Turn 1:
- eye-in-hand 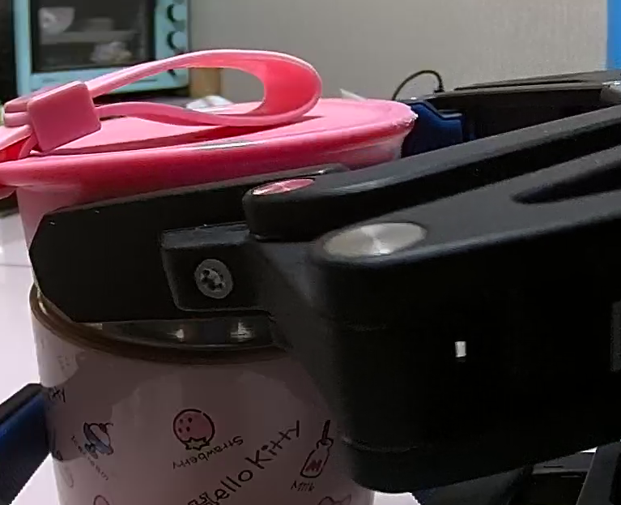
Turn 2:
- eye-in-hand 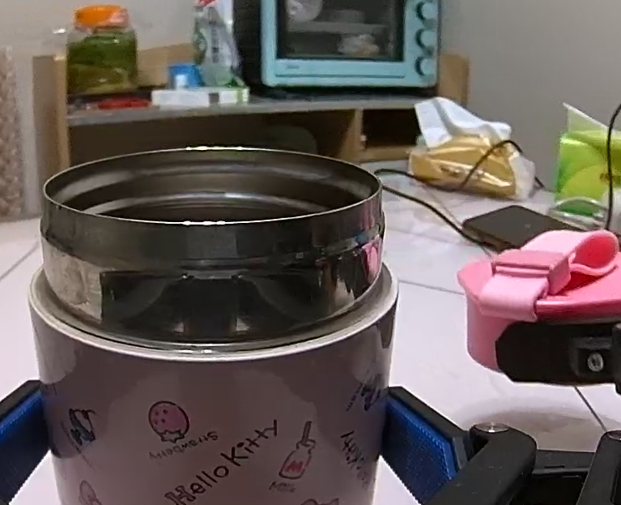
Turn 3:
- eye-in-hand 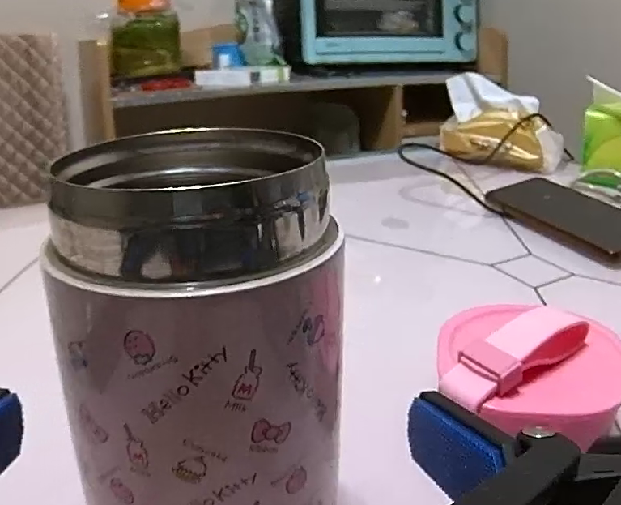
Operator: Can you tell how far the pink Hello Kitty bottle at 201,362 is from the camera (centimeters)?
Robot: 13.4 centimetres
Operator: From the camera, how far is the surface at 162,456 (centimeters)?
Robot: 14.3 centimetres
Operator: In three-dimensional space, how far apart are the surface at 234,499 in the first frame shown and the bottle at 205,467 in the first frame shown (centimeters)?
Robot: 1.0 centimetres
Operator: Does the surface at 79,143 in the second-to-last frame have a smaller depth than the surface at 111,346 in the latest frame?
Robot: no
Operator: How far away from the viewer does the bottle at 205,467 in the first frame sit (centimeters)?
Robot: 10.5 centimetres
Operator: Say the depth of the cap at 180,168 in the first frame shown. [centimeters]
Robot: 8.7 centimetres
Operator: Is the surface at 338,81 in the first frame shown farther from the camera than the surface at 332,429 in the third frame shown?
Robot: yes
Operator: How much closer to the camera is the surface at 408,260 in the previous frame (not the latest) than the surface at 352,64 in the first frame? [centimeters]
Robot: 67.0 centimetres
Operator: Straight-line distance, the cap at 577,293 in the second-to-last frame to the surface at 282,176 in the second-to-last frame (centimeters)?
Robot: 10.6 centimetres
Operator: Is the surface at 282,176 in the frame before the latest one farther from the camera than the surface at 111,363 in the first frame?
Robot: yes
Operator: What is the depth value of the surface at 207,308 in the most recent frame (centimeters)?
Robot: 12.9 centimetres
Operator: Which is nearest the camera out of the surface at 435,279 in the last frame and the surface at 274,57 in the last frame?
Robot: the surface at 435,279 in the last frame
